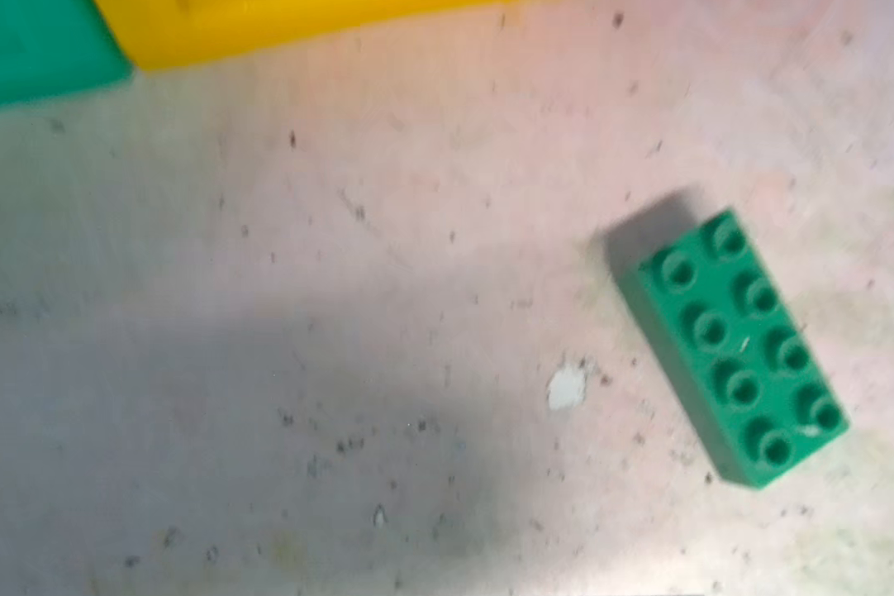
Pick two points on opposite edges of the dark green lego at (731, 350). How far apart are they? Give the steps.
Actual size ~ 6.1 cm
Opposite edges: (673, 242), (793, 465)
Size in pixels = sqrt((793 - 673)**2 + (465 - 242)**2) = 253 px
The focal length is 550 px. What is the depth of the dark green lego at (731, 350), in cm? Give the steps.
Depth = focal length * actual size / size in pixels = 550 * 6.1 / 253 = 13.3 cm
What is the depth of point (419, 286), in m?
0.158
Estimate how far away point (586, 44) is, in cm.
16.9
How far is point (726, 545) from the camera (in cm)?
16.1
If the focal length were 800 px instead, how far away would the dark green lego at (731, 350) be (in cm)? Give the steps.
Depth = focal length * actual size / size in pixels = 800 * 6.1 / 253 = 19.3 cm
